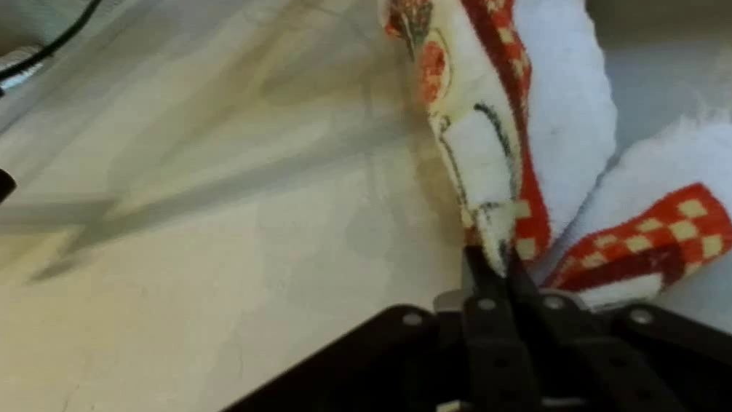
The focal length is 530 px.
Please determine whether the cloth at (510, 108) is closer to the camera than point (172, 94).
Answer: Yes
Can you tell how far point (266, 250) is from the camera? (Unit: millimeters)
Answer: About 307 millimeters
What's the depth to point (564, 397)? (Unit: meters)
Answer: About 0.10 meters
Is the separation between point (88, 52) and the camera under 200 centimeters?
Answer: Yes
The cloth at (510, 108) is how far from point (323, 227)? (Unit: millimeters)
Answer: About 166 millimeters
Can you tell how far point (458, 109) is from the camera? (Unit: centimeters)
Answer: About 16 centimeters
